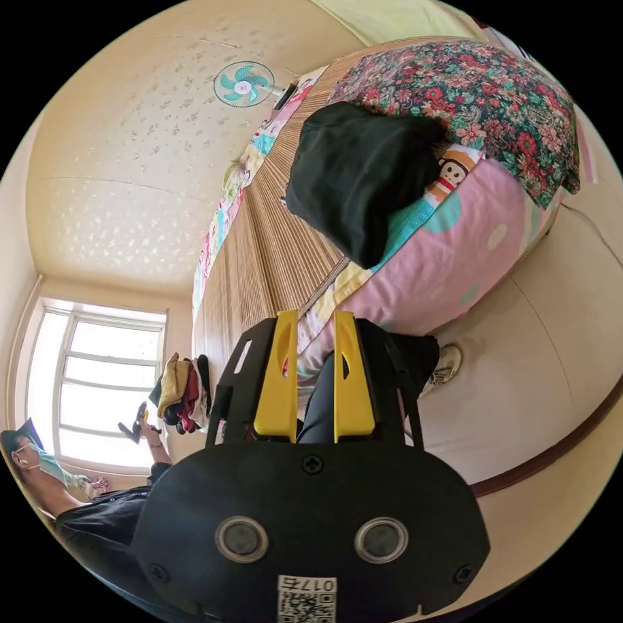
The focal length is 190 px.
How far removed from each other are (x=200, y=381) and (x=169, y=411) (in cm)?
23.2

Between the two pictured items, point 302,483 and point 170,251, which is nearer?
point 302,483

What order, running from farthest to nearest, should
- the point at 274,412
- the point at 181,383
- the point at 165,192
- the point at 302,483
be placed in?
1. the point at 165,192
2. the point at 181,383
3. the point at 274,412
4. the point at 302,483

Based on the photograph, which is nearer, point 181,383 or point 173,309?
point 181,383

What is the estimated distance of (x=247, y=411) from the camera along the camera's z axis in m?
0.062

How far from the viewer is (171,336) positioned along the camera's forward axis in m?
1.744

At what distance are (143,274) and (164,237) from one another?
557 mm

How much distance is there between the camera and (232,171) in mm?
1013

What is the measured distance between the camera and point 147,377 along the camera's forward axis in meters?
1.541

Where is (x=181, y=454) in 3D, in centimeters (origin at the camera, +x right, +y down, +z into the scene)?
(-125.6, 135.1, 125.4)

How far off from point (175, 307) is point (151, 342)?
1.701ft

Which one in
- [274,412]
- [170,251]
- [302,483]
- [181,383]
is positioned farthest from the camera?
[170,251]

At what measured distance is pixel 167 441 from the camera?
1.231m

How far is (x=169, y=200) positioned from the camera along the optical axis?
1.189 metres

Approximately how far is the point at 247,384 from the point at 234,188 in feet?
4.393

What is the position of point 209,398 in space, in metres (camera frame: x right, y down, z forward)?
(-0.534, 0.447, 0.855)

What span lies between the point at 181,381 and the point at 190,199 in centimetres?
141.2

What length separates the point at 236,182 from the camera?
1004 millimetres

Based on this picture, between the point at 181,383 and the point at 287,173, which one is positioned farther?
the point at 181,383

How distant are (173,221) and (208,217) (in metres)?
0.337

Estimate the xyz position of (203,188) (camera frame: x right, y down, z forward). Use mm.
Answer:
(-873, -1007, 1228)

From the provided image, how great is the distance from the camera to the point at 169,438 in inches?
49.42

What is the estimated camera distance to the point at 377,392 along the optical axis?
0.227 feet
